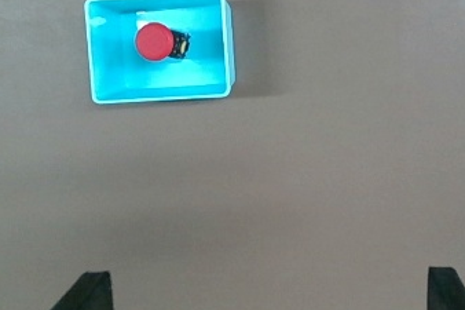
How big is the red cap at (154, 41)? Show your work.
Real span ~ 3.8 cm
Endpoints: (135, 41), (174, 41)
Apparent span = 174 - 135 = 39 px
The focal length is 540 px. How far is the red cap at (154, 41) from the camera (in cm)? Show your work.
Distance from the camera = focal length * real span / apparent span = 540 * 3.8 / 39 = 52.6 cm
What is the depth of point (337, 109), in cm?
60.6
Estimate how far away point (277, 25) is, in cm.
60.3
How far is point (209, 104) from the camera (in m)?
0.61
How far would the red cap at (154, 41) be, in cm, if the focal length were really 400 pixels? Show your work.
Distance from the camera = focal length * real span / apparent span = 400 * 3.8 / 39 = 39.0 cm
